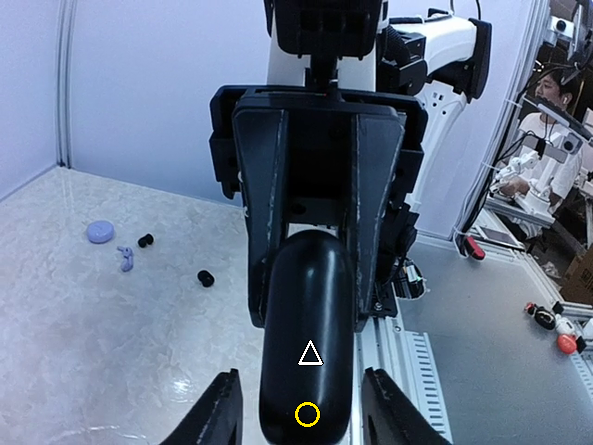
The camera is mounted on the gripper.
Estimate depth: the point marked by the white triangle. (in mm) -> The camera is 78 millimeters from the point marked by the white triangle.
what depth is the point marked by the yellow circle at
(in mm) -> Estimated at 71 millimeters.
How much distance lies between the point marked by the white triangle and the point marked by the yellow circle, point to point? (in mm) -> Close to 16 millimeters.
